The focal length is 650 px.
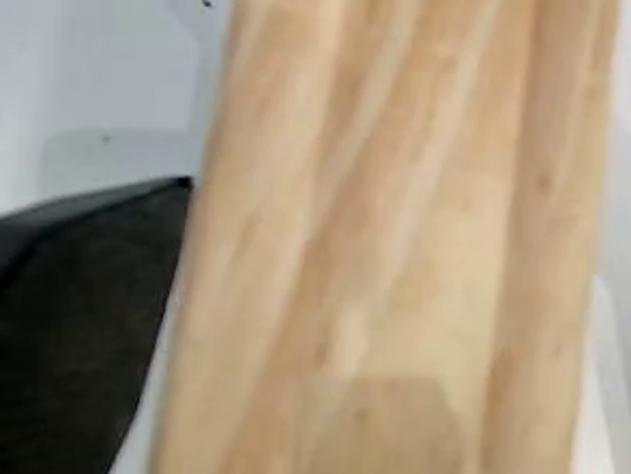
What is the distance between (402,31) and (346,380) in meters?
0.037

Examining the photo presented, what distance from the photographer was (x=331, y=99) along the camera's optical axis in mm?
67

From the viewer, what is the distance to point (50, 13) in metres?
0.197

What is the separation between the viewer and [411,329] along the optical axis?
0.064m

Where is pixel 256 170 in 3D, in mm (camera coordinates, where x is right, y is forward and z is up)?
(-6, 67, 7)

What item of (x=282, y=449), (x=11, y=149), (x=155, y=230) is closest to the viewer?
(x=282, y=449)

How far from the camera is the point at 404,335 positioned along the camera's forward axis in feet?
0.210

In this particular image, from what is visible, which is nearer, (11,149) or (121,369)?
(121,369)

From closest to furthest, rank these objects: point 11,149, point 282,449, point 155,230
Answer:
point 282,449 < point 155,230 < point 11,149

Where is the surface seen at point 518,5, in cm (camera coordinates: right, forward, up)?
(2.3, 7.0, 2.6)

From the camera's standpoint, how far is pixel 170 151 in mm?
182

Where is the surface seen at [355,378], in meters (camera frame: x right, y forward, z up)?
(0.004, 0.064, -0.013)

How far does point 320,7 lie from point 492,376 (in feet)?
0.139

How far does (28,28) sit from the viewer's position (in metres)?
0.194

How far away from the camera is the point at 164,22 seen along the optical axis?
198mm

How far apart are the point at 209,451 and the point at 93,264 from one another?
25 mm

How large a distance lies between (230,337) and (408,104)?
0.095 ft

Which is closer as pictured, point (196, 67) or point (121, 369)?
point (121, 369)

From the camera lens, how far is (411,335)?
2.52 inches

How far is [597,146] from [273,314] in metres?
0.040

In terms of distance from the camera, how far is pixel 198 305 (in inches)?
2.60

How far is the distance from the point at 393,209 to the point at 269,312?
0.61 inches
